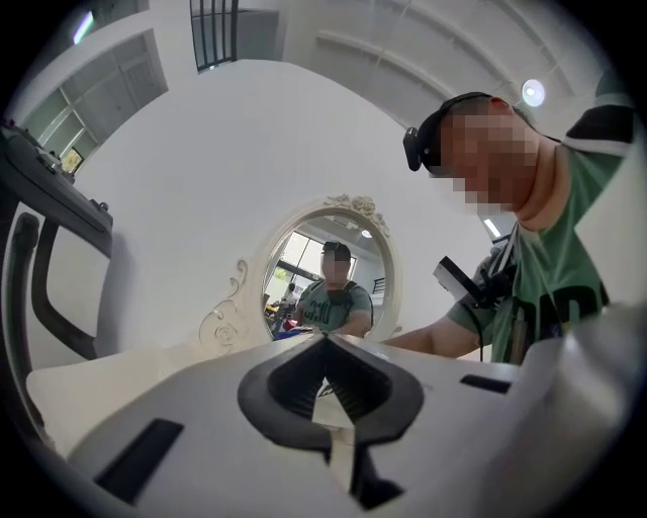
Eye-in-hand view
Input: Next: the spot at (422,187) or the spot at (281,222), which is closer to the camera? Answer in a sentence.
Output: The spot at (281,222) sits closer.
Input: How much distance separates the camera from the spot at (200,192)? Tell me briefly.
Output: Close to 18.6 inches.
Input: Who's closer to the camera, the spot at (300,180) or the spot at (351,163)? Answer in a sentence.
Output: The spot at (300,180) sits closer.
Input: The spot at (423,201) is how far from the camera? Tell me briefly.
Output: Approximately 30.9 inches.
